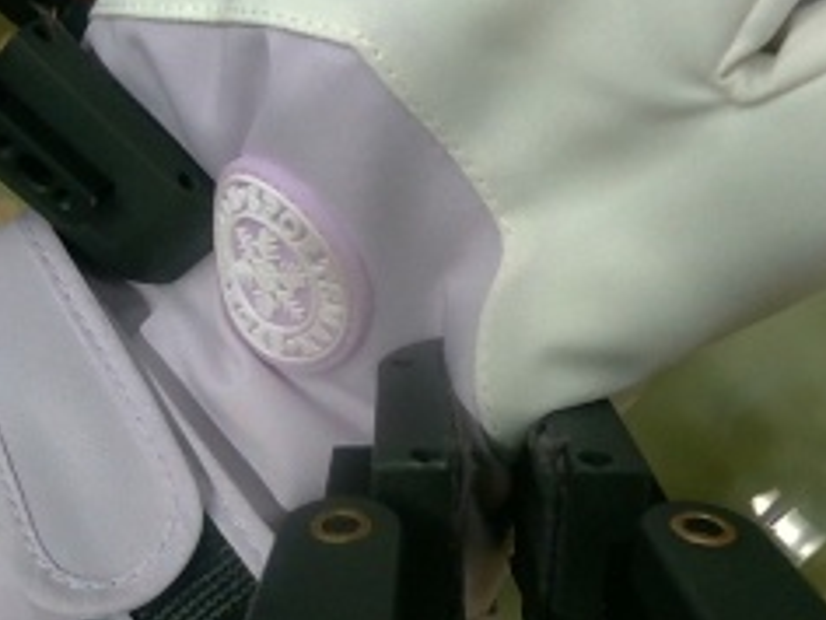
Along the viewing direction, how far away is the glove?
about 7.9 centimetres
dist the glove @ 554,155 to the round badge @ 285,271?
about 3.3 centimetres
